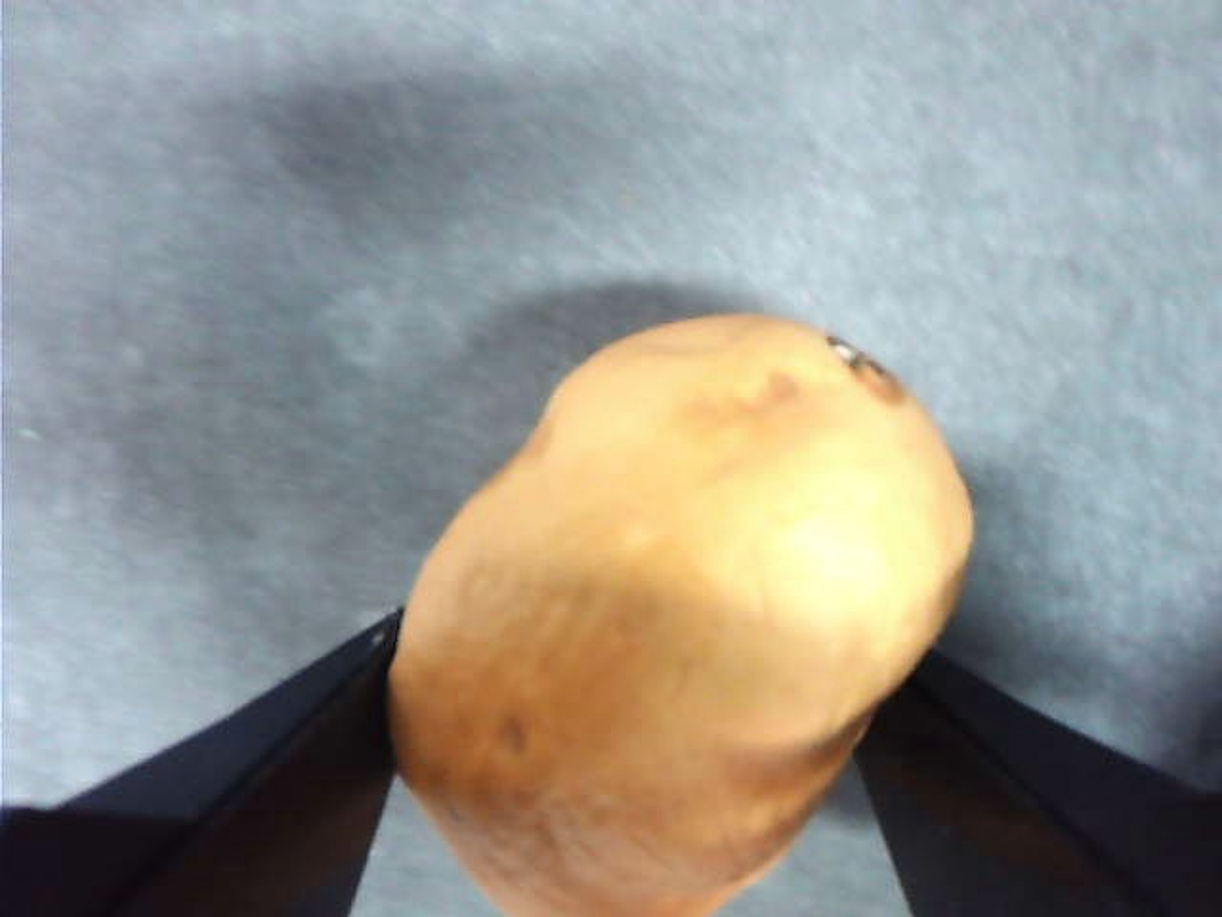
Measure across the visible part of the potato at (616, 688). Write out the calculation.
Actual span: about 7.2 cm
Opposite edges: (480, 883), (854, 350)
Span in the image = sqrt((854 - 480)^2 + (883 - 350)^2) = 651 px
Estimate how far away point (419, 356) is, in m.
0.165
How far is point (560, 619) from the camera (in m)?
0.084
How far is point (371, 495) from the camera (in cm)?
17.4
